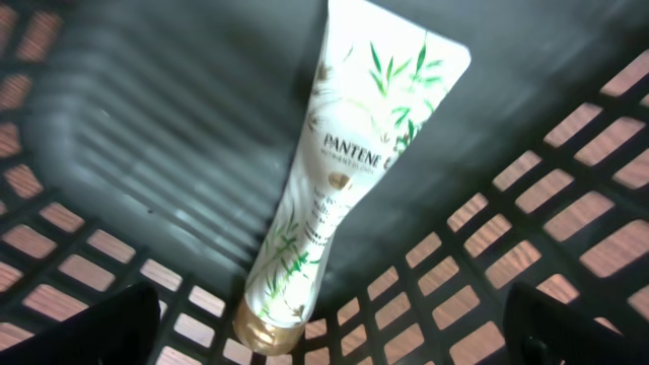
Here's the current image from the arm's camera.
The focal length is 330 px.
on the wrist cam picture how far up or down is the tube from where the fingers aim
0.053 metres up.
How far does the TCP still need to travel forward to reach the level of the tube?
0.099 metres.
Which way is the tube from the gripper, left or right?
Right.
